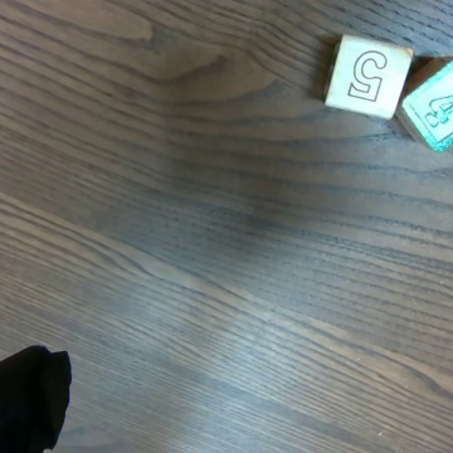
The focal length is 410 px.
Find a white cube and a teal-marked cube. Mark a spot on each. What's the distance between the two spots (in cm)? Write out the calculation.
White cube: pixel (373, 62), depth ≈ 17.2 cm
Teal-marked cube: pixel (446, 106), depth ≈ 17.4 cm
Gap in the image plane ≈ 3.7 cm
Depth gap = 17.4 − 17.2 = 0.2 cm
Straight-line distance = √(gap in the image plane² + depth gap²) = √(3.7² + 0.2²) = 3.7 cm
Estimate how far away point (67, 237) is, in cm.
25.1
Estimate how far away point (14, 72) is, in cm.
21.9
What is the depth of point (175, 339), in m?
0.270
